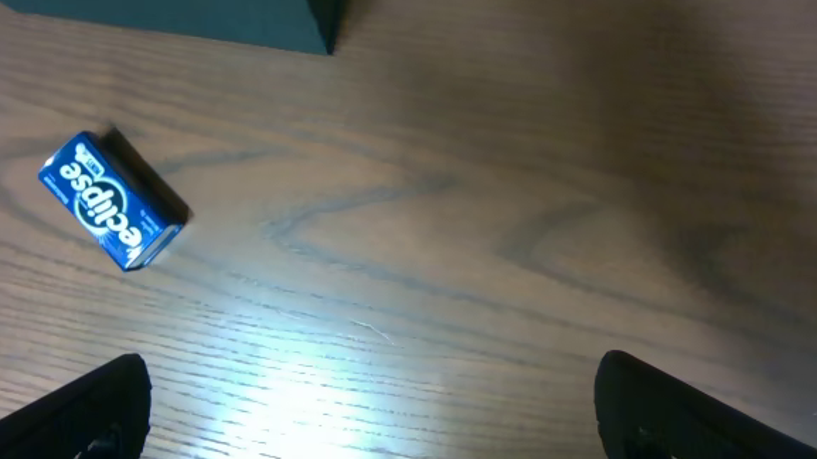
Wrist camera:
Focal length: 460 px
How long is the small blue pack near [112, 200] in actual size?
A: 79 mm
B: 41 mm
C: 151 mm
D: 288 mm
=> A
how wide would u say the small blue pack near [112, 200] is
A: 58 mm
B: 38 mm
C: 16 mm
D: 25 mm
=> B
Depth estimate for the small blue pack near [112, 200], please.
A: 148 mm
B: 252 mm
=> B
